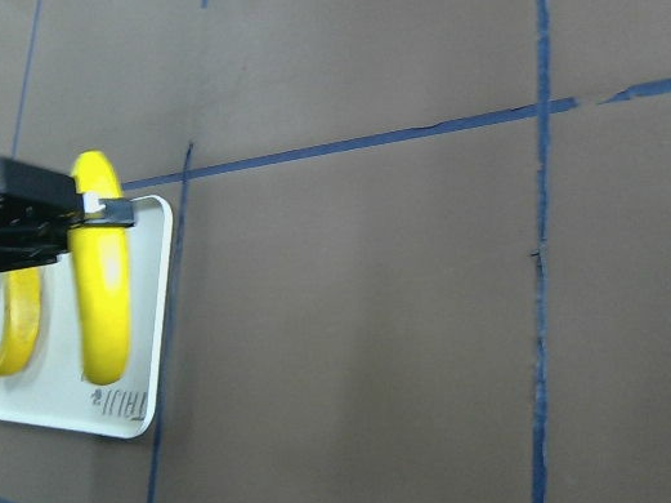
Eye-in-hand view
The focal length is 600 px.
Query: How big is the depth gap between the spot at (161, 112) and the spot at (515, 167), in cm?
Result: 27.3 cm
Query: is the spot at (317, 190) closer than 100 cm to the camera
True or false?
Result: True
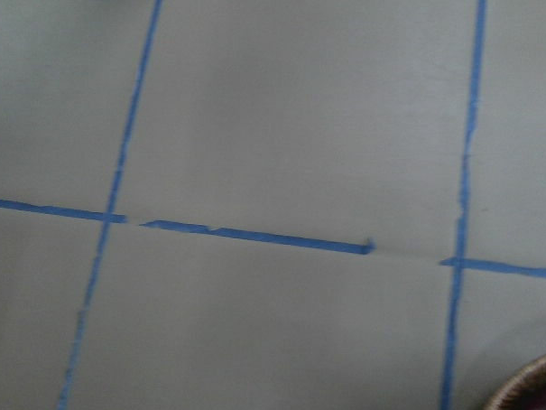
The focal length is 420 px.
Query: is the spot at (273, 41) closer than 100 cm to the camera
True or false?
Result: True
